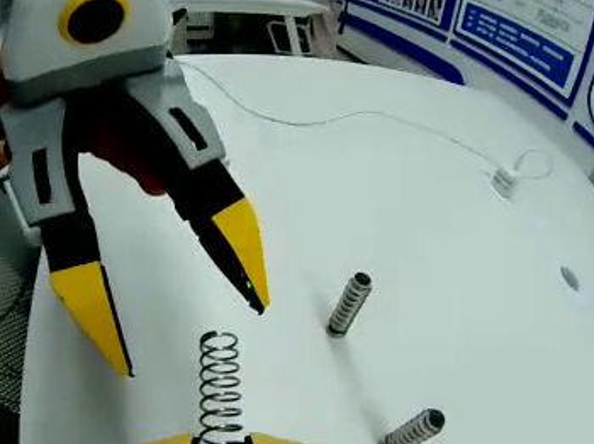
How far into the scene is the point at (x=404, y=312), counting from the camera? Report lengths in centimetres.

27.8 cm

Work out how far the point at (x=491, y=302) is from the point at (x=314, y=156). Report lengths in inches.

10.1 in

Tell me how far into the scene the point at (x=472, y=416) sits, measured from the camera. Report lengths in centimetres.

21.8 cm

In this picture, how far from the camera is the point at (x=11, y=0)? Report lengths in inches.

3.5 in

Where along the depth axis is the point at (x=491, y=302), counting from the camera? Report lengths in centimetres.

31.0 cm

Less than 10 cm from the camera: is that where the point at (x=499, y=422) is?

No

